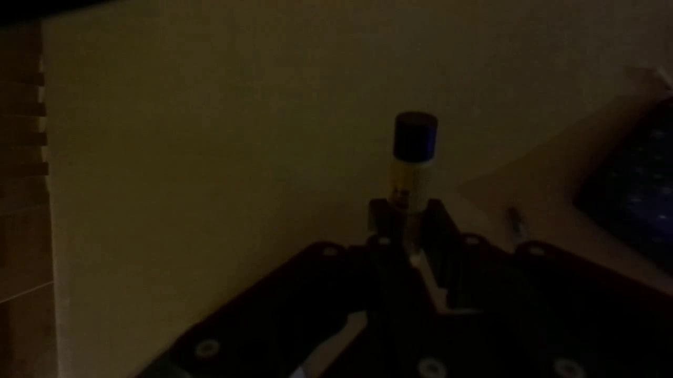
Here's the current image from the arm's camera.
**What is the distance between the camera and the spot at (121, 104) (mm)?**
The spot at (121, 104) sits about 395 mm away.

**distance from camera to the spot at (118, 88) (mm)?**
393 mm.

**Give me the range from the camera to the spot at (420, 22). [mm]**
Its depth is about 365 mm.

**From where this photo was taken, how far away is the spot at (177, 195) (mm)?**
Its depth is about 402 mm.

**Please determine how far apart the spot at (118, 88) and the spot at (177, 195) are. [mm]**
That's roughly 124 mm.

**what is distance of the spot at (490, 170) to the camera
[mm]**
It's roughly 378 mm from the lens.

